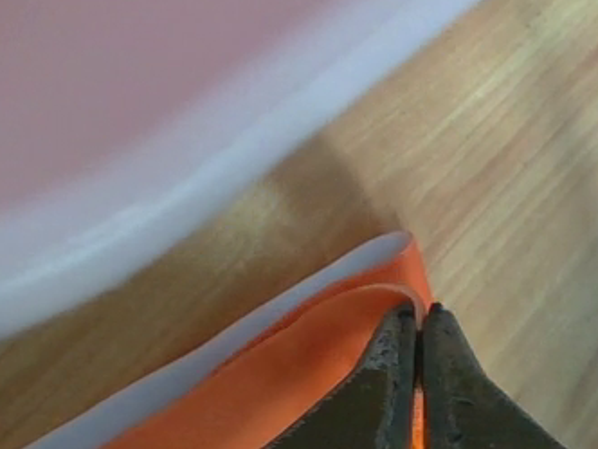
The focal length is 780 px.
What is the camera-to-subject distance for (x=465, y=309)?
191mm

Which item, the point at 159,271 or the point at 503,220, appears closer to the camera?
the point at 159,271

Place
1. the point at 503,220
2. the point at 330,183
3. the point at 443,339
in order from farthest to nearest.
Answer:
the point at 503,220 → the point at 330,183 → the point at 443,339

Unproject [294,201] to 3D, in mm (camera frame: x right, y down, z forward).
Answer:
(0, -4, 151)

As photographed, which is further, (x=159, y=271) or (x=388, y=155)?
(x=388, y=155)

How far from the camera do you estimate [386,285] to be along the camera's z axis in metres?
0.164

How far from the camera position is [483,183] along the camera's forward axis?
0.181 metres

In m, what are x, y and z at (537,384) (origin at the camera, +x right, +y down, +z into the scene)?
(0.070, 0.047, 0.222)

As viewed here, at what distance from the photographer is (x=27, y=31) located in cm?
11.0

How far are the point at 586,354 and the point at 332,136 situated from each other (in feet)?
0.427

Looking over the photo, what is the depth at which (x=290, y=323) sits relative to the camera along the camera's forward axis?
15.4 centimetres

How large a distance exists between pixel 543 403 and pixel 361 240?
10.1 centimetres

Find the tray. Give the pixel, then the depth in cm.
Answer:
(9, 9), 10.8 cm

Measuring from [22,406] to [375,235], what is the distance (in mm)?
74

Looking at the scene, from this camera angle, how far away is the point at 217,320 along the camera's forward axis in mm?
148

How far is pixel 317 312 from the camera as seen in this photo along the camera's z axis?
0.514 ft

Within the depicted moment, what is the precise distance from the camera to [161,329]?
0.467 ft
